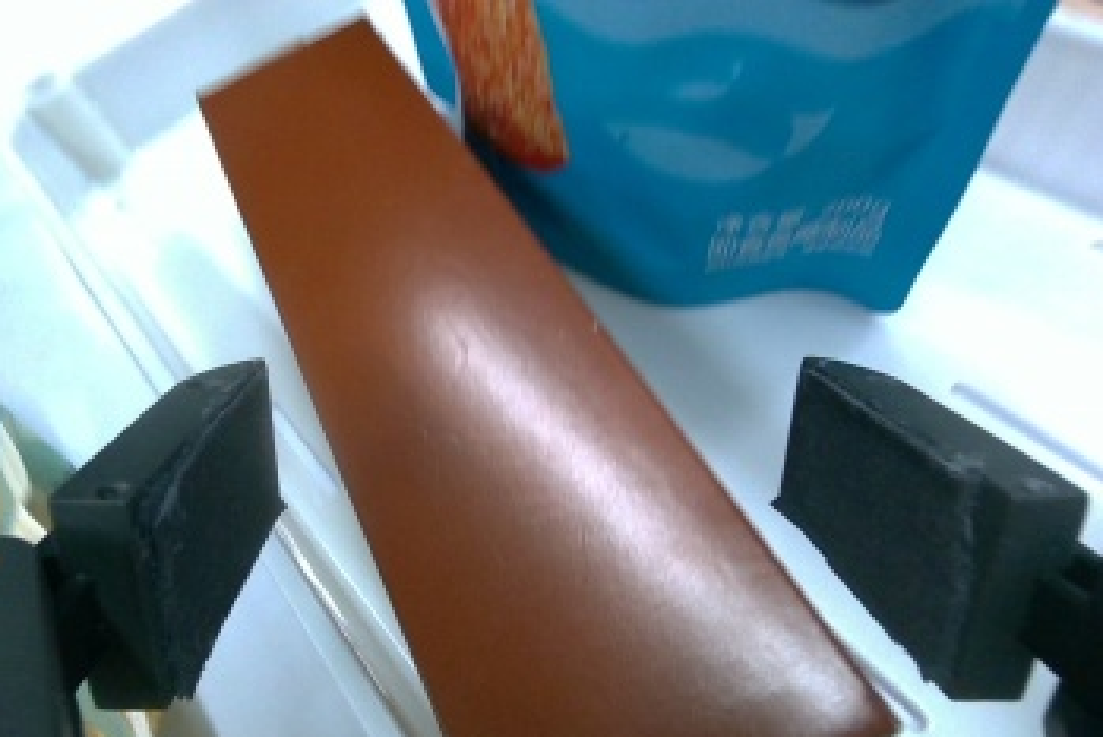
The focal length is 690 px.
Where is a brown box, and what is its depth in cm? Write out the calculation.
Pixel: (535, 460)
Edge pixels: (371, 549), (624, 358)
Size in the image = √((624 - 371)² + (549 - 358)²) = 317 px
Physical size ≈ 4.9 cm
Depth = focal length · physical size / size in the image = 690 · 4.9 / 317 = 10.7 cm
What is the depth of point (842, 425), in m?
0.084
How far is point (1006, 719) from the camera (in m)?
0.112
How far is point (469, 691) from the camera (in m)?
0.090
